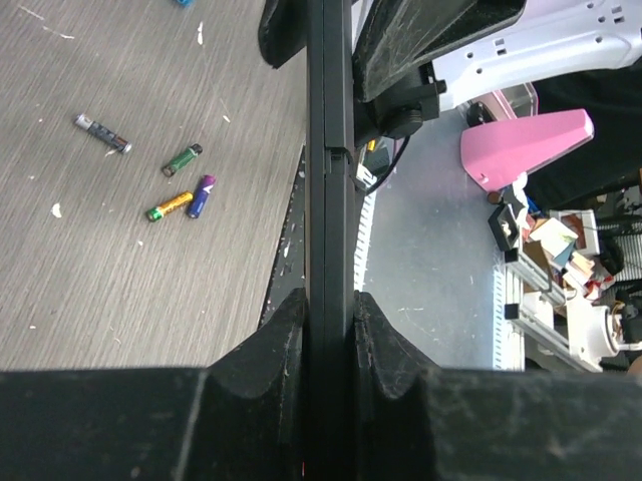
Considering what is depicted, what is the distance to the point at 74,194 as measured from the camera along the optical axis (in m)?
0.327

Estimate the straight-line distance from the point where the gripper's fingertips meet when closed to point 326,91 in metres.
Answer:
0.069

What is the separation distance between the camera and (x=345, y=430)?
97mm

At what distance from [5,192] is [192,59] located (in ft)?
0.696

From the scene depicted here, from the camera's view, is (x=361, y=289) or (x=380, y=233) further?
(x=380, y=233)

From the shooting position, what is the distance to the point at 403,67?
5.31 inches

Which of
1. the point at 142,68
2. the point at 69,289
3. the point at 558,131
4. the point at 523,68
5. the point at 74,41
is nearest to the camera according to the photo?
the point at 69,289

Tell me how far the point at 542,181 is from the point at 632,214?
10.009 ft

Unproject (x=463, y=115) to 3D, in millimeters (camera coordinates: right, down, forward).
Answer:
(280, -244, 836)

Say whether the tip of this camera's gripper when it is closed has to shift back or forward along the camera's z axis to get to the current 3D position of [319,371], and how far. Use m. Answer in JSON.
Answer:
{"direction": "back", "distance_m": 0.049}

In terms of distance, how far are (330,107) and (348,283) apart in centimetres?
4.4

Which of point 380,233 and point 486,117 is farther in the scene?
point 486,117

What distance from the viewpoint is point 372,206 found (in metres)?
0.574

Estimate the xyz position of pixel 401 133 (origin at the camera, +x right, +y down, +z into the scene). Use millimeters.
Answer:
(90, -119, 480)

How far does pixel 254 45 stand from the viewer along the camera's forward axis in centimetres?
48.8

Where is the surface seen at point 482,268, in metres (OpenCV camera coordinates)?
(0.285, 0.049, 0.756)

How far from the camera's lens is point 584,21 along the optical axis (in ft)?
1.303

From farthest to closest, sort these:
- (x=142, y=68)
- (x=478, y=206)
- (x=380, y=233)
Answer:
(x=478, y=206) > (x=380, y=233) > (x=142, y=68)

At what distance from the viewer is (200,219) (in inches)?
15.58

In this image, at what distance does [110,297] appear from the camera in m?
0.330

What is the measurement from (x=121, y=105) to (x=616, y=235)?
428.8 cm

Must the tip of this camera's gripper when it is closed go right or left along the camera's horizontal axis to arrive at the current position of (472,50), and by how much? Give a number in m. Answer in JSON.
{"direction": "right", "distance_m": 0.150}

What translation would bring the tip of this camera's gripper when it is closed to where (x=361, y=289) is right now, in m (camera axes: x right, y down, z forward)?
(0.048, 0.040, 0.376)

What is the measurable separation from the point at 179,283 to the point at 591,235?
408.5cm

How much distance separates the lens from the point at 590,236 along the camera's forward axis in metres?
3.644

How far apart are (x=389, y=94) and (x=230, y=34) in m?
0.183
